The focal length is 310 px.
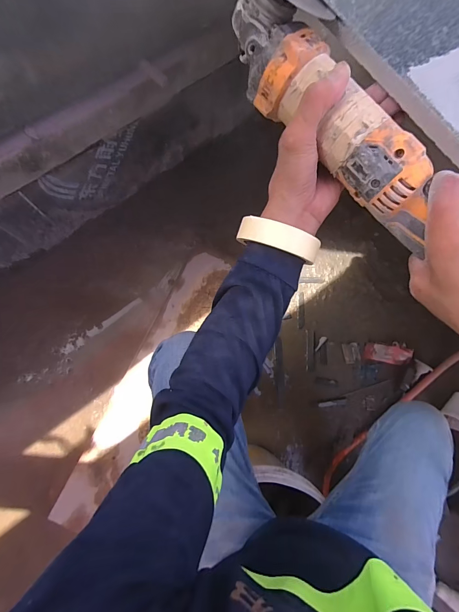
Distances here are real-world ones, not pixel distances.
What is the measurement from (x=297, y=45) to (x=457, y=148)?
163mm

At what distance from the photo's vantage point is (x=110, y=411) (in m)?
0.914

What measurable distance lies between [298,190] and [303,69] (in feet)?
0.331

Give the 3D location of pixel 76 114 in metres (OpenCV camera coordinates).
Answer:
(-0.322, -0.403, 0.657)

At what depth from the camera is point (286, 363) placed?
37.82 inches

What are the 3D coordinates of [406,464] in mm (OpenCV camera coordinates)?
(282, 254, 499)

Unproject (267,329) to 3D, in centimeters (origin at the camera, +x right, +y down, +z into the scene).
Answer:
(4.2, 2.6, 34.5)

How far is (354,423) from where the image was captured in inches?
37.17

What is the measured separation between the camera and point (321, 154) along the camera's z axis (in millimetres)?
299

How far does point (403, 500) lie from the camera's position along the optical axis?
18.67 inches

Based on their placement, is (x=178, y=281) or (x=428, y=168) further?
(x=178, y=281)

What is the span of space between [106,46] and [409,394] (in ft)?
3.761

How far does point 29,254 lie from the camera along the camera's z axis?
2.986 ft

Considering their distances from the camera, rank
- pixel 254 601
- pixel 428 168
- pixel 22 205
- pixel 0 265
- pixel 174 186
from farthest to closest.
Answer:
pixel 174 186 > pixel 0 265 > pixel 22 205 > pixel 428 168 > pixel 254 601

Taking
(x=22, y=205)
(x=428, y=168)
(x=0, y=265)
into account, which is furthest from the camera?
(x=0, y=265)

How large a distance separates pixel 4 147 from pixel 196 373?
626mm

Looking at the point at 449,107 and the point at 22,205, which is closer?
the point at 449,107

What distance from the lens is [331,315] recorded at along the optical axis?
100.5 centimetres

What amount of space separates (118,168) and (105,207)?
0.145 meters

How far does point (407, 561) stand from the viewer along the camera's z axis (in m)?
0.446

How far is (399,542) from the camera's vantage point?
45.5cm

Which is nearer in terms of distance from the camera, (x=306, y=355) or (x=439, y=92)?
(x=439, y=92)

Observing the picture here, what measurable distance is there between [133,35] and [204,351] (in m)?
0.641
